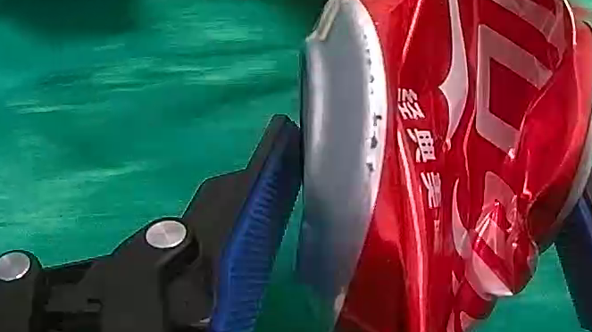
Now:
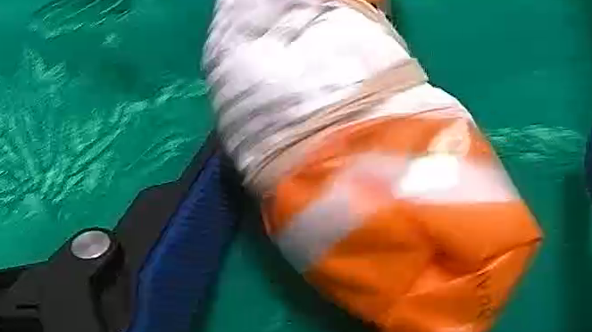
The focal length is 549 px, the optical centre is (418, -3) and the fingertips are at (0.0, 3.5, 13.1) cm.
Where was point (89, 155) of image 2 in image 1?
[63, 204]
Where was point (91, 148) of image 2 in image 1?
[65, 199]
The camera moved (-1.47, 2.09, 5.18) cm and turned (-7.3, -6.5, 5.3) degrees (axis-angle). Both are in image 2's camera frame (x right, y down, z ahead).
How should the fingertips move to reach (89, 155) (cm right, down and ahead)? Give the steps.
In image 1: (63, 204)
Lens distortion: too large to triangulate
Estimated depth ≈ 11.3 cm
Right of the camera ≈ -8.1 cm
Down from the camera ≈ 3.9 cm
Offset = (right, down, depth) - fingertips = (-8.1, 3.9, 11.3) - (0.0, 3.5, 13.1) = (-8.1, 0.4, -1.8) cm
Between the fingers? no
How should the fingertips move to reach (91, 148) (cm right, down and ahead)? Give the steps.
In image 1: (65, 199)
Lens distortion: too large to triangulate
Estimated depth ≈ 11.4 cm
Right of the camera ≈ -8.1 cm
Down from the camera ≈ 3.7 cm
Offset = (right, down, depth) - fingertips = (-8.1, 3.7, 11.4) - (0.0, 3.5, 13.1) = (-8.1, 0.2, -1.7) cm
Between the fingers? no
